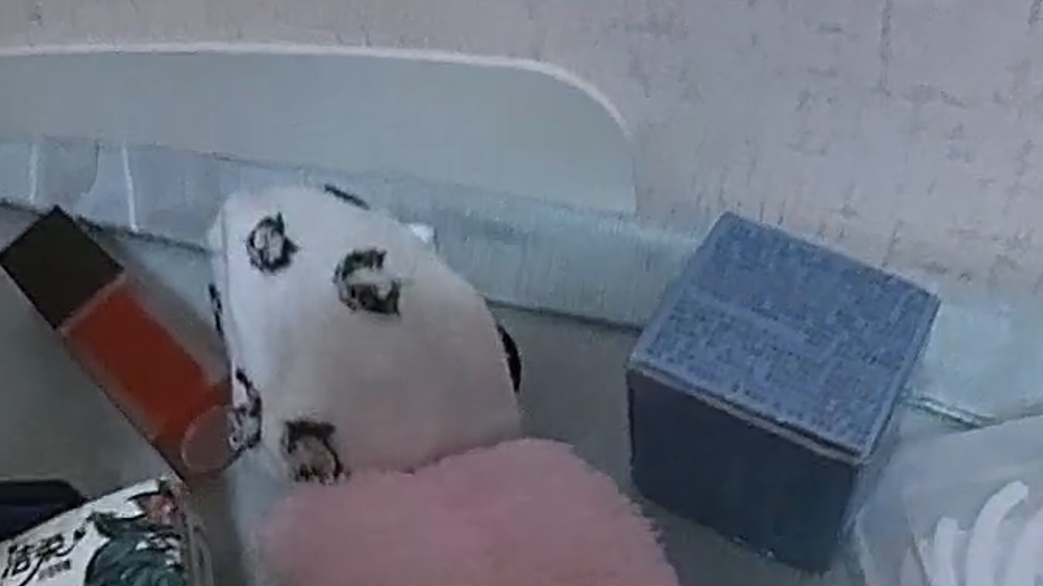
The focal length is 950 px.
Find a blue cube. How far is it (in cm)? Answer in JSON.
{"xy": [772, 365], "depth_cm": 12.7}
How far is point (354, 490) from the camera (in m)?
0.12
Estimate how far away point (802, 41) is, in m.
0.14
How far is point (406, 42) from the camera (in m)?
0.17
